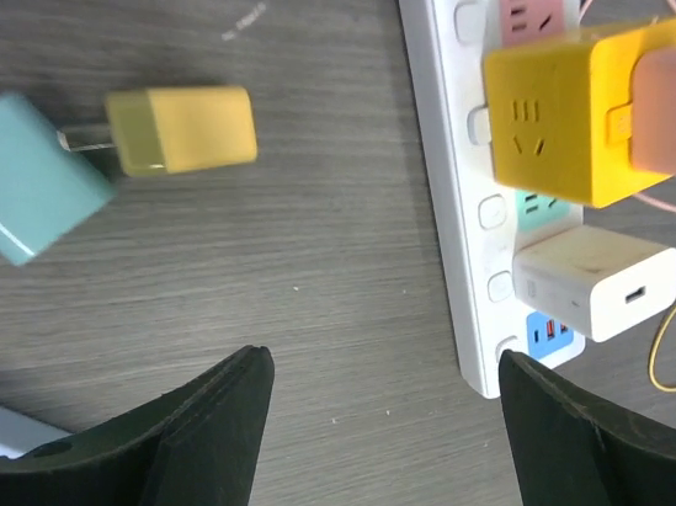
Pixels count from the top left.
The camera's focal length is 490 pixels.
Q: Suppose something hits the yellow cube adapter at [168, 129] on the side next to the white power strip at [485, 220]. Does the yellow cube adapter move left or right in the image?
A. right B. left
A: B
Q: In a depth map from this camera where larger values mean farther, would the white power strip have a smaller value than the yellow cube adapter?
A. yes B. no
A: B
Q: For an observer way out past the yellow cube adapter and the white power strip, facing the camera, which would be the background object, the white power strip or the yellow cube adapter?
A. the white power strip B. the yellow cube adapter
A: B
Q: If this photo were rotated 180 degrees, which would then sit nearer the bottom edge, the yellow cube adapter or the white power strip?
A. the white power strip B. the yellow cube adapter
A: B
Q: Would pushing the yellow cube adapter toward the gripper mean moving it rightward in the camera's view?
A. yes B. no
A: A
